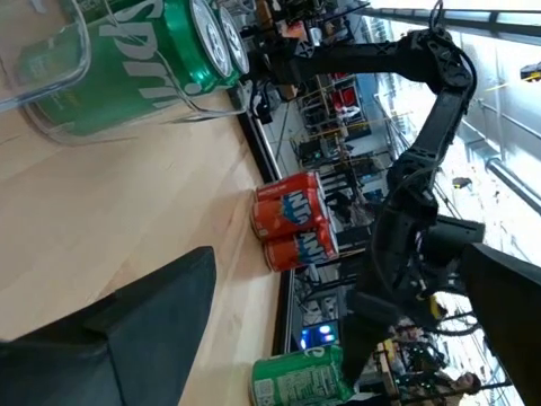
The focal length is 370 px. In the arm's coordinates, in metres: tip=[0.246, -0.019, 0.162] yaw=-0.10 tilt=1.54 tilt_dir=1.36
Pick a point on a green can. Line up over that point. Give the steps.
Green can: pixel (295, 378)
Going straight down, the gripper lands: left of the image
Offset right in the image ≈ 0.297 m
Offset up in the image ≈ 0.204 m
Image right, in the arm's axes = (cos(yaw), sin(yaw)) = (cos(-0.10), sin(-0.10)) = (0.995, -0.100)
Image up, in the arm's axes = (-sin(yaw), cos(yaw)) = (0.100, 0.995)
Move = offset right · image right + offset up · image up = 0.297 · (0.995, -0.100) + 0.204 · (0.100, 0.995) = (0.316, 0.173) m
Goal = tip + move = (0.246, -0.019) + (0.316, 0.173) = (0.562, 0.154) m
Distance to move = √(0.316² + 0.173²) = 0.360 m
Lined up before the move (within 0.02 m)? 0.360 ≥ 0.02, so no
